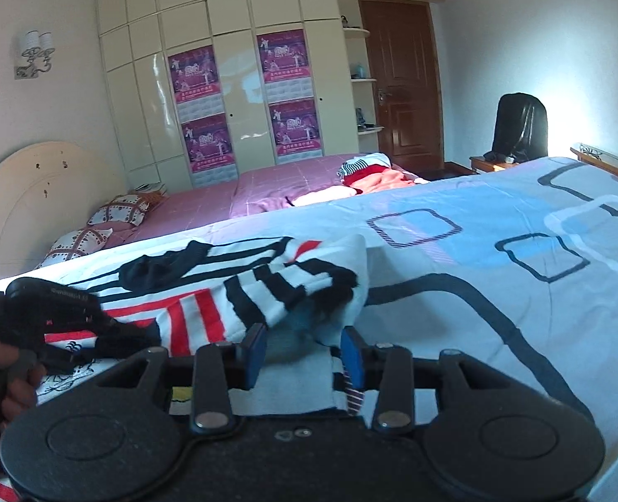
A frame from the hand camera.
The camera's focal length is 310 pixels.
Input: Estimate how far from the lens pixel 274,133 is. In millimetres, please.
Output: Approx. 2537 millimetres.
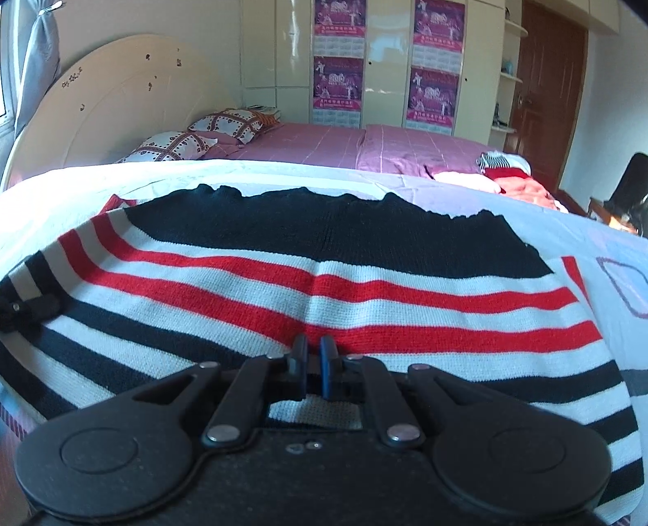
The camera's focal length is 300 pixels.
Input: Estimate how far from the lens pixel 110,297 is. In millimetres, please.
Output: Approx. 176 millimetres.
